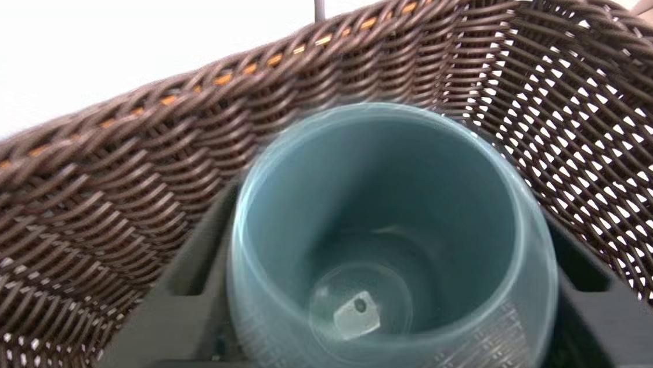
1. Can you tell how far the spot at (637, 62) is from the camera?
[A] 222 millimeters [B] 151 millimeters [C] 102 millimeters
B
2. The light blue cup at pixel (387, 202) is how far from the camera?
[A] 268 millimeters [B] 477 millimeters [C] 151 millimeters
C
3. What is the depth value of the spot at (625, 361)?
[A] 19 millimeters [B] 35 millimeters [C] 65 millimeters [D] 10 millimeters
C
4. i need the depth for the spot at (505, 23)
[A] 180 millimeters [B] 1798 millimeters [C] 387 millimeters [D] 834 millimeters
A
